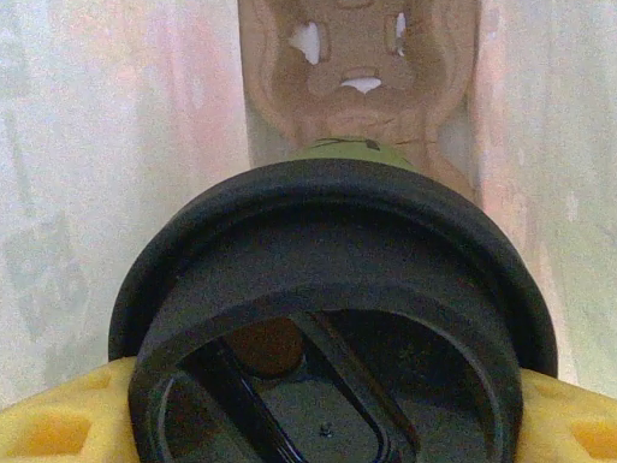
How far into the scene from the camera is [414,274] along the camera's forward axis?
0.070 meters

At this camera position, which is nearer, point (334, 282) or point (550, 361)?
point (334, 282)

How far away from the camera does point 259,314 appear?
0.068 metres

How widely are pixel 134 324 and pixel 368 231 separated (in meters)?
0.050

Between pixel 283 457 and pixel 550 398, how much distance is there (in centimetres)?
4.8

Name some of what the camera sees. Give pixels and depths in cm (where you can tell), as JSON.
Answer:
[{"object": "carrier", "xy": [360, 46]}, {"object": "takeout coffee", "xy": [330, 327], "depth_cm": 7.4}]

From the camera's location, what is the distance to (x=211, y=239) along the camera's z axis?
8.5 centimetres

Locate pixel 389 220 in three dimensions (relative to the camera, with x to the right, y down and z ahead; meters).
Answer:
(0.014, -0.002, 0.080)

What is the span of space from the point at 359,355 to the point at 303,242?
2.1 cm

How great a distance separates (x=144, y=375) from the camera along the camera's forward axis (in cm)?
7.6

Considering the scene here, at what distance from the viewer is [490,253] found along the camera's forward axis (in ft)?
0.265

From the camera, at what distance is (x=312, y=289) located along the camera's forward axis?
0.066m

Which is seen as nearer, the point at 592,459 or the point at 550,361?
the point at 592,459

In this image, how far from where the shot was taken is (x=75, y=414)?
2.94 inches

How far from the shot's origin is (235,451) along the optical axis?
3.28 inches

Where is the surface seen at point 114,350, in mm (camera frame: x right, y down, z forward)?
(-39, 24, 97)

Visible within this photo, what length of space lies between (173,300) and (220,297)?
0.013m
